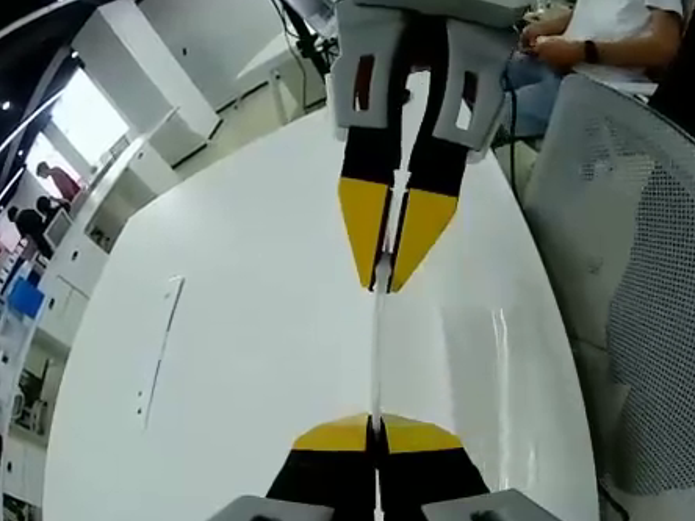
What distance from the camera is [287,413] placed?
1.080 feet

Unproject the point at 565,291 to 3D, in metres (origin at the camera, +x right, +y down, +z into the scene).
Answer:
(0.216, 0.031, 0.278)

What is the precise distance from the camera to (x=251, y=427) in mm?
337

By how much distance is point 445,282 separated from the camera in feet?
1.108

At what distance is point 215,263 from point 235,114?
14.522ft

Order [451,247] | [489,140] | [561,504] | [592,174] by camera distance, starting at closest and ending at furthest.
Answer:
[489,140] < [561,504] < [592,174] < [451,247]

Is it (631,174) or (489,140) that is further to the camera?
(631,174)

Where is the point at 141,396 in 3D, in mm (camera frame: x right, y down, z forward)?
(-359, 231, 459)

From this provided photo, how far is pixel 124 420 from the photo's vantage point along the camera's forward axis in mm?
447

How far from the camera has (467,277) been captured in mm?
329

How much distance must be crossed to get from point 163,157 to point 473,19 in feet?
16.204

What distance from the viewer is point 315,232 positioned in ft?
1.596

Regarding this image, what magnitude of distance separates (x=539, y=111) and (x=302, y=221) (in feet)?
2.126

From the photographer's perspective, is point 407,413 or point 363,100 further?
point 407,413

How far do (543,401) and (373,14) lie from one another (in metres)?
0.291

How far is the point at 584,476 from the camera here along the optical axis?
0.167m

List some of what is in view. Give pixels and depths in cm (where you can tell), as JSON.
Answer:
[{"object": "white table", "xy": [235, 401], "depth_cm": 36.9}, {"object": "clear plastic zip bag", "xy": [378, 352]}]

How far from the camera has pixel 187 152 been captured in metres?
4.040
